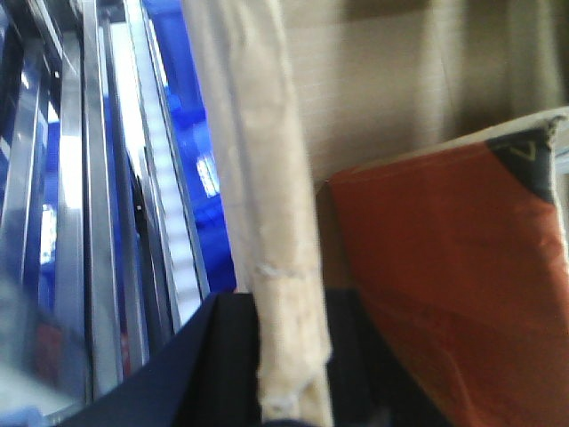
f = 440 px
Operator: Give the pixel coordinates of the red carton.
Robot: (453, 285)
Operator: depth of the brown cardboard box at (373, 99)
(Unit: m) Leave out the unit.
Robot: 0.284
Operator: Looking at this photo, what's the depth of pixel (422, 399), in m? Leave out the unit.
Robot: 0.071
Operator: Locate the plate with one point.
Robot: Not in this picture
